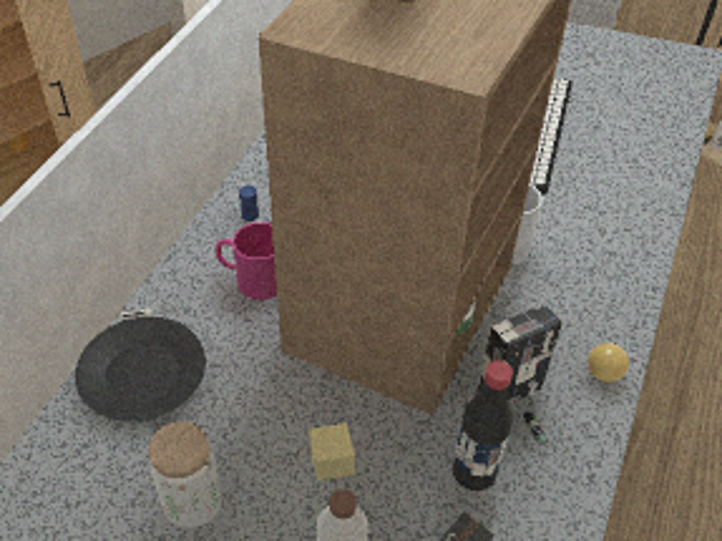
**Would the plate seen at (139,368) be farther from the viewpoint than the jar seen at (184,474)? (yes/no)**
Yes.

**Tell me how far into the scene the point at (504,114) sits, measured from the camera.**
104 cm.

**What's nearer the camera in this picture, the point at (132,386) or the point at (96,300)?**
The point at (132,386).

**Taking depth into account, what's the distance between the jar seen at (184,474) and the plate seen at (139,368)?**
31 cm.

**What's the depth of the point at (235,220) in this frame?**
151 cm.

**Between the point at (96,300) and the point at (262,298), what's the distance?**
33 cm.

**What depth would a depth sensor at the camera report for the point at (41,434)?**
118 cm.

